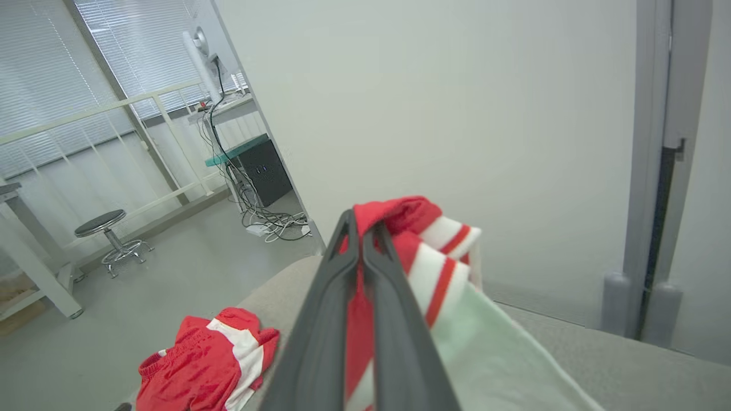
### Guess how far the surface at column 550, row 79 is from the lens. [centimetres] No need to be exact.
The surface at column 550, row 79 sits about 42 cm away.

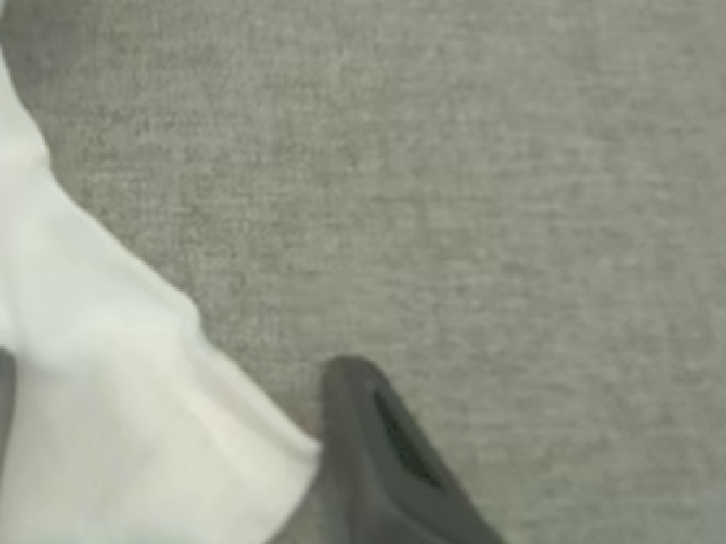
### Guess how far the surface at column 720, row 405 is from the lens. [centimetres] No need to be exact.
The surface at column 720, row 405 sits about 11 cm away.

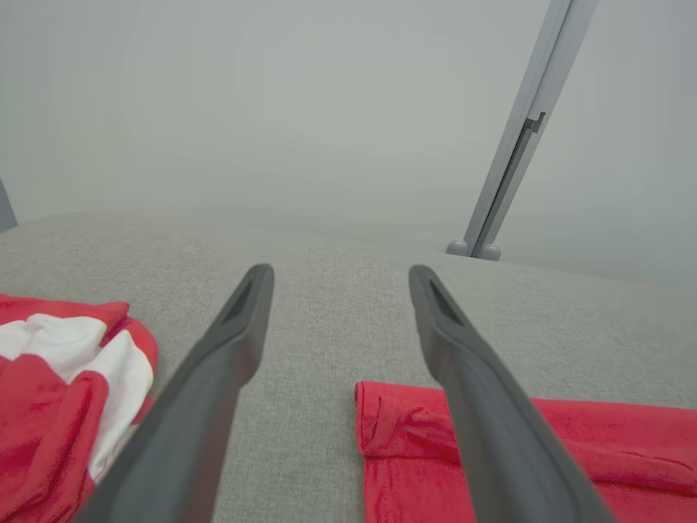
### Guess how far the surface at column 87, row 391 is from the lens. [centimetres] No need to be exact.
The surface at column 87, row 391 sits about 18 cm away.

